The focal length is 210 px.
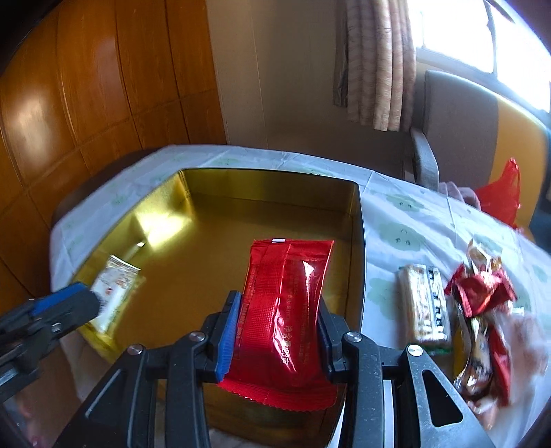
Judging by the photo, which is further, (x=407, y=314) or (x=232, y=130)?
(x=232, y=130)

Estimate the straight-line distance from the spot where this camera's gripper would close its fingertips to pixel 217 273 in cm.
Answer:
10.9

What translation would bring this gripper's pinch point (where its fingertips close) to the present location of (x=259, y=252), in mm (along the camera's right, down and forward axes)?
(-10, -29, 3)

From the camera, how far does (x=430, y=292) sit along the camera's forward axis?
0.162 m

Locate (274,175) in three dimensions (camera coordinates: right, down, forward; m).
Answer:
(0.002, -0.088, 0.276)

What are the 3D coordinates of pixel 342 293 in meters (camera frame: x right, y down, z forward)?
(0.066, 0.051, 0.190)

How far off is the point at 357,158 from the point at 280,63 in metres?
0.816

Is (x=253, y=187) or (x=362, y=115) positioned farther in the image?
(x=362, y=115)

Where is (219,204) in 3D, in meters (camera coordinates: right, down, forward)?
(-0.083, -0.055, 0.314)

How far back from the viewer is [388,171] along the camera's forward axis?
111.0 cm

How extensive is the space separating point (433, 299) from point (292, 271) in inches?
6.15

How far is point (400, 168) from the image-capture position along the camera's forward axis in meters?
1.046

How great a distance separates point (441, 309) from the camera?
0.146 metres

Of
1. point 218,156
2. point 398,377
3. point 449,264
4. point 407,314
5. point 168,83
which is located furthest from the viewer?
point 168,83

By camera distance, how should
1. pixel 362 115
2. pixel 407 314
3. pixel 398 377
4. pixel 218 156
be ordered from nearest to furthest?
pixel 398 377, pixel 407 314, pixel 218 156, pixel 362 115

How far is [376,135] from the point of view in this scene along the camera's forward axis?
3.339 ft

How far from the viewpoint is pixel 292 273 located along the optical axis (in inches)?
4.47

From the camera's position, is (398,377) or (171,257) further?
(171,257)

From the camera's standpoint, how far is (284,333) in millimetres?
91

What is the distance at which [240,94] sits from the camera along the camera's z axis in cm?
132.8

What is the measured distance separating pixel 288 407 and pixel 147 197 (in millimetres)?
297

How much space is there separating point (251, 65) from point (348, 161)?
980 mm

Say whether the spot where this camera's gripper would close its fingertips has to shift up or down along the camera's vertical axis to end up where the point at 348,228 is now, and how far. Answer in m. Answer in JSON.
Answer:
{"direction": "up", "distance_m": 0.051}

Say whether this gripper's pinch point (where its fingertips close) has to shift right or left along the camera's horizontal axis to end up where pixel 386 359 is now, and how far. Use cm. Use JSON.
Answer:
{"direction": "right", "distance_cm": 4.3}

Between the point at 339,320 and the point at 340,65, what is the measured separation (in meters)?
1.280

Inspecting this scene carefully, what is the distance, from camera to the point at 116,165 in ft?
2.195

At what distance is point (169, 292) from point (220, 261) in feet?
0.221
